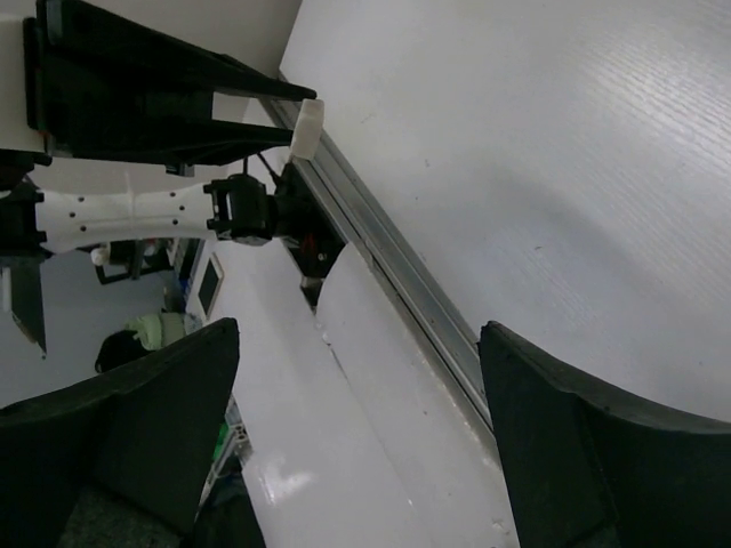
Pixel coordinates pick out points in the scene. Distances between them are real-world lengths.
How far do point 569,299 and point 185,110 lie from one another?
314 mm

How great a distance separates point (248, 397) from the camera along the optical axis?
87.5cm

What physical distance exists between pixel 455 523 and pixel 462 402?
13.1cm

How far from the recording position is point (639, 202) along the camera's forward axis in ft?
1.075

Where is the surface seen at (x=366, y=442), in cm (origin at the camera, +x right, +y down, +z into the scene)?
(-1.3, 22.6, 58.9)

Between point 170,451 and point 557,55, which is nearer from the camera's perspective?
point 170,451

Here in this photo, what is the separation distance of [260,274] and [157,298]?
1.886 metres

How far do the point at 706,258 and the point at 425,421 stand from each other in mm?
316

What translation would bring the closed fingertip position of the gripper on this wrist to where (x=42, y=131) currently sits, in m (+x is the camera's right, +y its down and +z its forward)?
(-0.151, -0.084, 0.059)

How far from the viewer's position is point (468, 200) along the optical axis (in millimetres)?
449

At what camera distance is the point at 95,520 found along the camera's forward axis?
0.076 m

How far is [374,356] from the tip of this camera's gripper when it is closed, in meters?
0.427

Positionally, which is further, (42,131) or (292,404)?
(292,404)

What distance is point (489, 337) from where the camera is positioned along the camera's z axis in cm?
13.9

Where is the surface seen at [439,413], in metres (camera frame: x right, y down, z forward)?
(0.069, 0.154, 0.483)

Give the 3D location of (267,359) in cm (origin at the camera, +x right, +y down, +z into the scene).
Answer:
(-19.3, 15.8, 80.2)

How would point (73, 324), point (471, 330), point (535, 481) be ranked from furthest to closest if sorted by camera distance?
point (73, 324), point (471, 330), point (535, 481)

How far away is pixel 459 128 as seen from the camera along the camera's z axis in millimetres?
454

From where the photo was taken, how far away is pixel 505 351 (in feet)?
0.397

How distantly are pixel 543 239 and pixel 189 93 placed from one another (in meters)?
0.295

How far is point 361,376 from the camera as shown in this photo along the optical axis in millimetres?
589

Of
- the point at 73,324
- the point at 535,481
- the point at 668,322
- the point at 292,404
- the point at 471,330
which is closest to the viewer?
the point at 535,481

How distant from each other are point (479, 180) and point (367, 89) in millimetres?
222

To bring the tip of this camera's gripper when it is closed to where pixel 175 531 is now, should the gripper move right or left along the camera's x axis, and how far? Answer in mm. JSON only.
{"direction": "left", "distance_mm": 41}

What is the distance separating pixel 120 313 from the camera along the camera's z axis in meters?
2.328

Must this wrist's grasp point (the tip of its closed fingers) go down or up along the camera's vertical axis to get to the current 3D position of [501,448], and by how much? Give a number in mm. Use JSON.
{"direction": "down", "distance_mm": 30}

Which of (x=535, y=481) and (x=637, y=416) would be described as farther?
(x=535, y=481)
